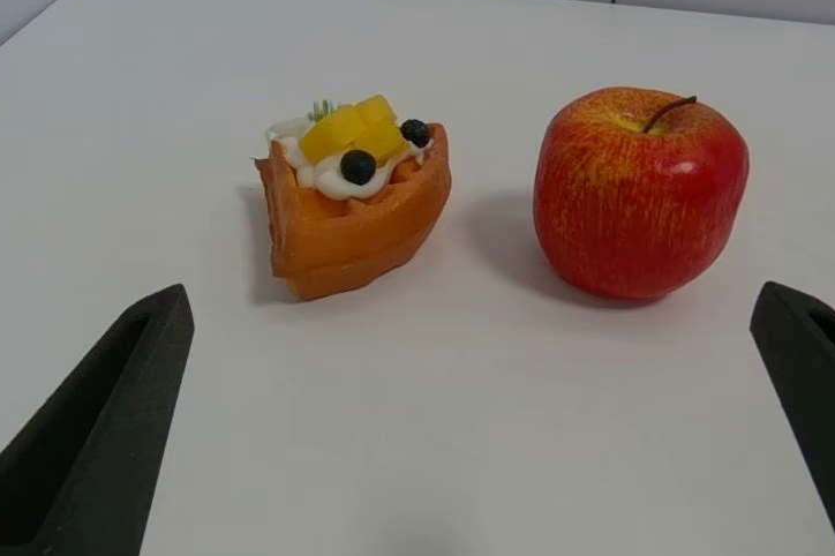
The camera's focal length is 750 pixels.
In camera coordinates, the apple at pixel column 642, row 156 has a depth of 254 mm.
The apple at pixel column 642, row 156 has a width of 73 mm.
